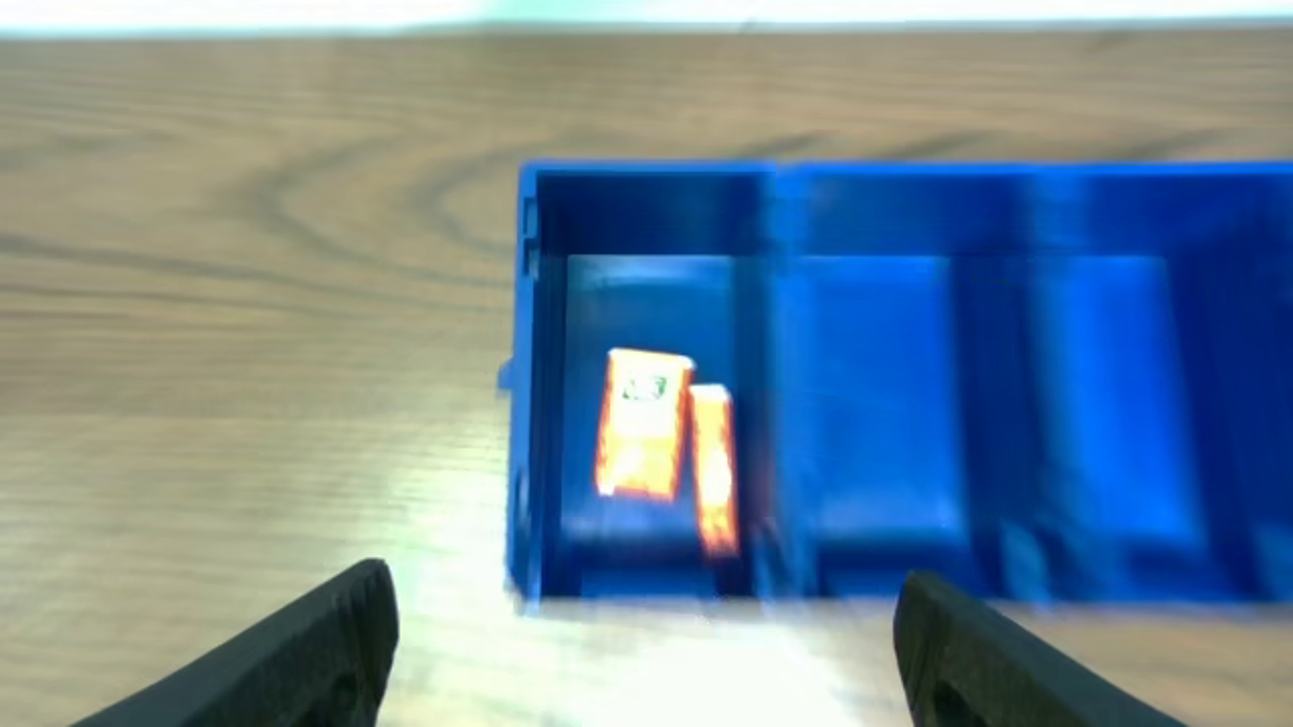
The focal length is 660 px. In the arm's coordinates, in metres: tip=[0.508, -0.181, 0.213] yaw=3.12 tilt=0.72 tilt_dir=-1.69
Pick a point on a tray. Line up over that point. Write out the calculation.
Tray: pixel (1093, 404)
Spot straight below the gripper: (622, 554)
Gap right in the image ≈ 0.216 m
Gap up in the image ≈ 0.074 m
Image right, in the arm's axes = (cos(yaw), sin(yaw)) = (cos(3.12), sin(3.12)) = (-1.000, 0.022)
Image up, in the arm's axes = (-sin(yaw), cos(yaw)) = (-0.022, -1.000)
Move = gap right × image right + gap up × image up = 0.216 × (-1.000, 0.022) + 0.074 × (-0.022, -1.000) = (-0.218, -0.069) m
Goal = tip + move = (0.508, -0.181) + (-0.218, -0.069) = (0.290, -0.250) m
Distance to move = √((-0.218)² + (-0.069)²) = 0.229 m
Lined up to begin with (within 0.02 m)? 0.229 ≥ 0.02, so no
